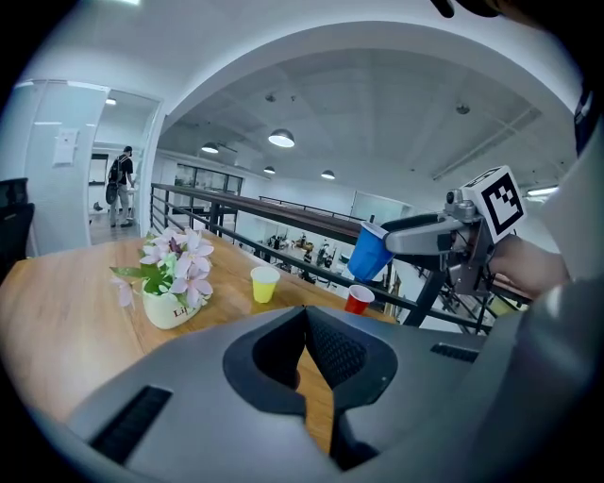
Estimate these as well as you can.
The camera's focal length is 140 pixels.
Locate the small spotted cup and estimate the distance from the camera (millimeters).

I can't find the small spotted cup in this picture.

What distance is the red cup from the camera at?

around 368 mm

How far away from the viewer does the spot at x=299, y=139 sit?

around 4155 mm

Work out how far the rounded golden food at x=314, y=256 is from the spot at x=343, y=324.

I can't see the rounded golden food here.

